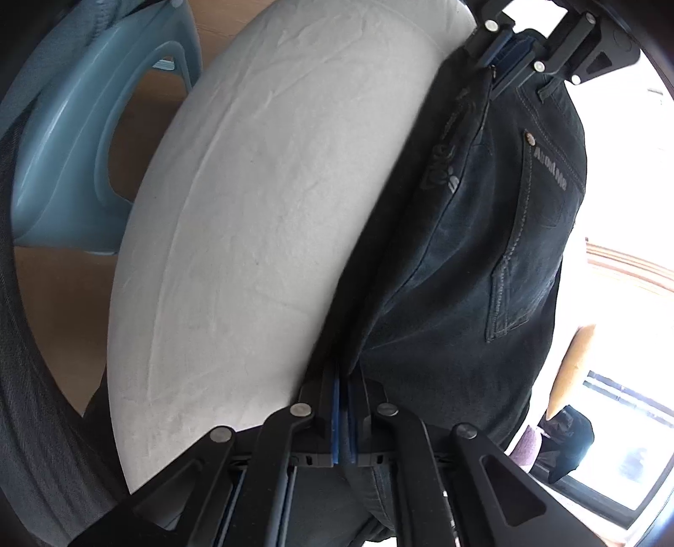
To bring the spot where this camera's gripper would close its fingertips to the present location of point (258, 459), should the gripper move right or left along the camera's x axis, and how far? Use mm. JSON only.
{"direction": "left", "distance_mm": 21}

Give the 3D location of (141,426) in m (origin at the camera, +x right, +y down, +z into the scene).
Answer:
(-0.094, 0.067, 0.088)

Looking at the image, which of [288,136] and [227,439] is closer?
[227,439]

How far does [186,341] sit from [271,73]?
0.11 meters

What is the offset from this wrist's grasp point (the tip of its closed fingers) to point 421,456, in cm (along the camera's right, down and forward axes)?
(2.0, 0.5, -7.6)

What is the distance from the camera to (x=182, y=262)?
0.08 meters

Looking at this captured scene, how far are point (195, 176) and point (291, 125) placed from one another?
0.132 ft

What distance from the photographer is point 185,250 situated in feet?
0.26

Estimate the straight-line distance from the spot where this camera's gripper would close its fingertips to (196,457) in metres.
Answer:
0.09

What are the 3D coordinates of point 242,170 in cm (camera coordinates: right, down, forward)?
(-3.3, -4.2, 8.1)

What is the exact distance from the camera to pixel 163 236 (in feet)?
0.24

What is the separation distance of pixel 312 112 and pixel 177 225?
0.07 meters

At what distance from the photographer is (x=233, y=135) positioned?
0.07 metres

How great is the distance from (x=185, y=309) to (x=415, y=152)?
12.0 cm

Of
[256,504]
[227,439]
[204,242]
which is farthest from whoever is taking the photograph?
[204,242]

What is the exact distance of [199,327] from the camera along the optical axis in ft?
0.30

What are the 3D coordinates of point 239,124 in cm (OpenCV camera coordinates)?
(-3.4, -5.9, 7.4)

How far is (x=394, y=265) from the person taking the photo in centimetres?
10.6

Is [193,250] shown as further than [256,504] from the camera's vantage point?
Yes

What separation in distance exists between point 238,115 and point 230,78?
17mm

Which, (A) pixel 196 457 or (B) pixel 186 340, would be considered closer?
(A) pixel 196 457

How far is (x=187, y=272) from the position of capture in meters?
0.08

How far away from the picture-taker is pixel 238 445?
6.3 centimetres

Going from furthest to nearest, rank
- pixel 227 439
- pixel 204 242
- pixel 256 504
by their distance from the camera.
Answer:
pixel 204 242
pixel 227 439
pixel 256 504

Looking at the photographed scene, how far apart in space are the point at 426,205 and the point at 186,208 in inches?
3.73

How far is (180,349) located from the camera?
90 millimetres
